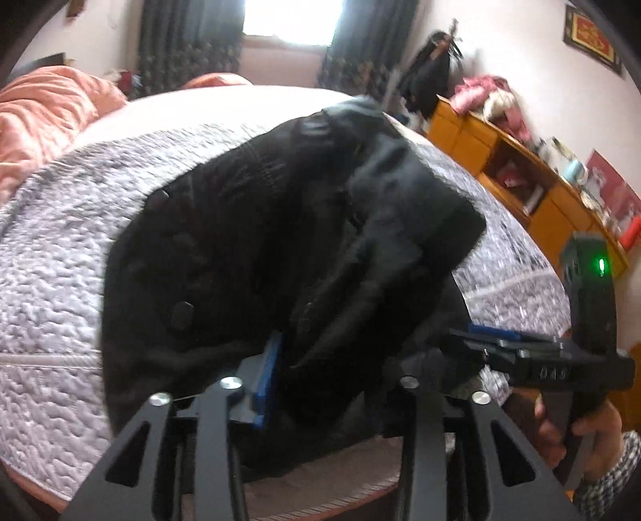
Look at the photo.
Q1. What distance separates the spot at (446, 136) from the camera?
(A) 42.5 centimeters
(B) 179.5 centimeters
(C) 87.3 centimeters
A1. (B) 179.5 centimeters

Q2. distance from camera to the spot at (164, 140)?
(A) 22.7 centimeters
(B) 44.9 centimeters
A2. (B) 44.9 centimeters

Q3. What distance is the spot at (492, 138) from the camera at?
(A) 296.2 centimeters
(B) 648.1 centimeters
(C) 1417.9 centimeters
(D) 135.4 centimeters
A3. (D) 135.4 centimeters

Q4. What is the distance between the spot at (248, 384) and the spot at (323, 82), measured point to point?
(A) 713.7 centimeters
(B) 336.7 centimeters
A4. (B) 336.7 centimeters

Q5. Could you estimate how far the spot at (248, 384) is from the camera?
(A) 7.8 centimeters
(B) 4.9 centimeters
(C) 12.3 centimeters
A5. (A) 7.8 centimeters

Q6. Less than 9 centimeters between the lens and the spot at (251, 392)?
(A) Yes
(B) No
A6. (A) Yes

